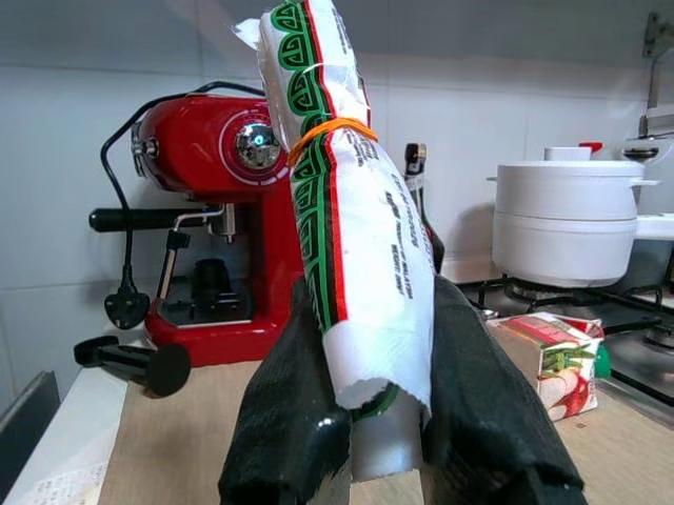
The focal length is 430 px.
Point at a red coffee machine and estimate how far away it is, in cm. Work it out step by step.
Position in the image: (209, 147)
Edges: (208, 95), (228, 362)
Size in pixels = sqrt((228 - 208)**2 + (362 - 95)**2) = 268 px
True size ~ 26.5 cm
Depth = focal length * true size / size in pixels = 430 * 26.5 / 268 = 42.5 cm
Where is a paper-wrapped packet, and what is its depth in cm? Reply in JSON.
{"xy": [363, 241], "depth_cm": 6.4}
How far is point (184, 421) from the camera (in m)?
0.349
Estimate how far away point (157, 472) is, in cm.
29.0
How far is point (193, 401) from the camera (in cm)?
37.8
